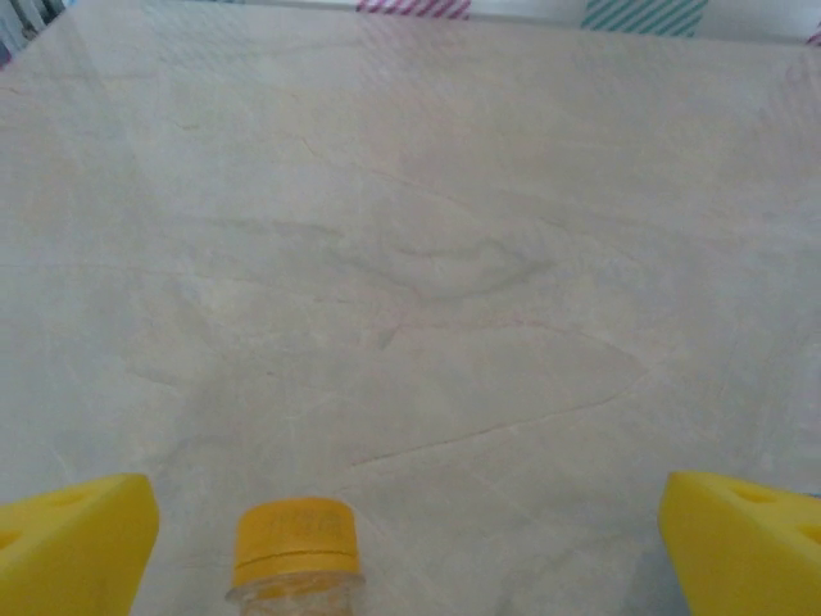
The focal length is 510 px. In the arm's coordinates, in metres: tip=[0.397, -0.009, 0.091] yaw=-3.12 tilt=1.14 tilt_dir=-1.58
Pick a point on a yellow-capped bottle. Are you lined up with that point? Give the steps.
Yellow-capped bottle: pixel (296, 556)
Where the gripper would land, going straight down: (392, 581)
Offset right in the picture ≈ -0.024 m
Offset up in the picture ≈ -0.003 m
Picture right, in the arm's axes = (cos(yaw), sin(yaw)) = (cos(-3.12), sin(-3.12)) = (-1.000, -0.022)
Picture up, in the arm's axes = (-sin(yaw), cos(yaw)) = (0.022, -1.000)
Move = offset right * picture right + offset up * picture up = -0.024 * (-1.000, -0.022) + (-0.003) * (0.022, -1.000) = (0.024, 0.004) m
Target = tip + move = (0.397, -0.009) + (0.024, 0.004) = (0.421, -0.005) m
Distance to move = sqrt(0.024^2 + 0.004^2) = 0.024 m
Lined up (within 0.02 m)? 0.024 >= 0.02, so no
